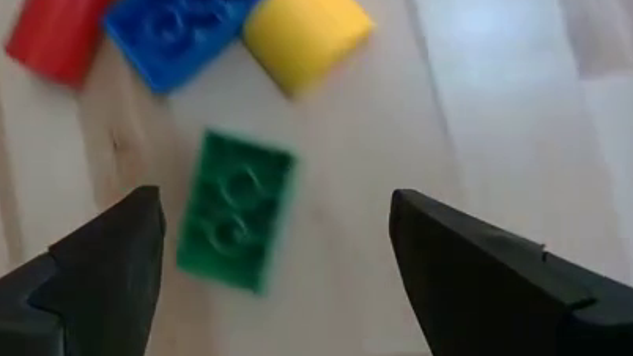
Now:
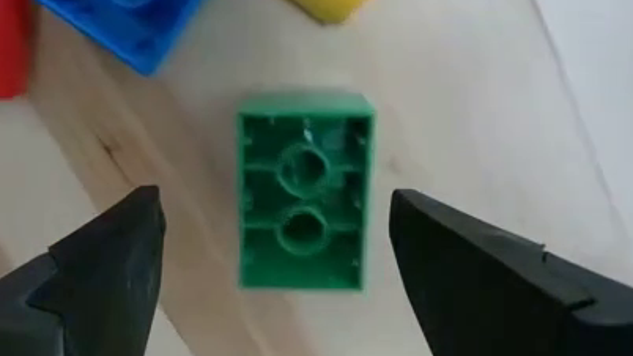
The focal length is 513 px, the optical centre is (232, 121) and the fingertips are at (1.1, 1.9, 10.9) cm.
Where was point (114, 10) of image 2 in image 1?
[148, 46]
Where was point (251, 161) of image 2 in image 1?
[206, 170]
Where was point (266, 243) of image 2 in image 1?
[200, 237]
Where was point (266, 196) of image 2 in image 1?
[209, 200]
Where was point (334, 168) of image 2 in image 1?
[261, 190]
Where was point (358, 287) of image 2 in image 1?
[256, 291]
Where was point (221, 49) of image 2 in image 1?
[214, 95]
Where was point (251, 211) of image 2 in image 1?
[195, 209]
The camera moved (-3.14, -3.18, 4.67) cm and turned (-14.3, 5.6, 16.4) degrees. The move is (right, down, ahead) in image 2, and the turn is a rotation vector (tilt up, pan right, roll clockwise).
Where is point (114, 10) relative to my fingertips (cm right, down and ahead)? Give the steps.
In image 1: (148, 46)
Lens distortion: small
Corrected for the turn = (148, 46) rotated by (14.3, -5.6, -16.4) degrees = (50, -57)
Shift in y = -57 − 10 = -67 px
Pixels from centre = -57 − 121 = -178 px
Depth = (focal length × move down − pixels from centre × move ahead) / shift = (513 × (-3.18) − (-178) × 4.67) / (-67) = (-1631.34 − (-831.26)) / (-67) = -800.08 / (-67) = 11.9 cm
Right of the camera = (x − centre x) × depth / focal length = (114 − 232) × 11.9 / 513 = -2.7 cm
Down from the camera = (y − centre y) × depth / focal length = (10 − 121) × 11.9 / 513 = -2.6 cm
From the fingertips = (right, down, depth) − fingertips = (-2.7, -2.6, 11.9) − (1.1, 1.9, 10.9) = (-3.8, -4.5, 1.0) cm
Would the fingertips close on that exact spot? no
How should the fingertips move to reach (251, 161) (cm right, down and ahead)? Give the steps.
In image 1: (206, 170)
Lens distortion: small
Corrected for the turn = (206, 170) rotated by (14.3, -5.6, -16.4) degrees = (152, 55)
Shift in y = 55 − 161 = -106 px
Pixels from centre = 55 − 121 = -66 px
Depth = (focal length × move down − pixels from centre × move ahead) / shift = (513 × (-3.18) − (-66) × 4.67) / (-106) = (-1631.34 − (-308.22)) / (-106) = -1323.12 / (-106) = 12.5 cm
Right of the camera = (x − centre x) × depth / focal length = (251 − 232) × 12.5 / 513 = 0.5 cm
Down from the camera = (y − centre y) × depth / focal length = (161 − 121) × 12.5 / 513 = 1.0 cm
From the fingertips = (right, down, depth) − fingertips = (0.5, 1.0, 12.5) − (1.1, 1.9, 10.9) = (-0.6, -0.9, 1.6) cm
Would the fingertips close on that exact spot? no
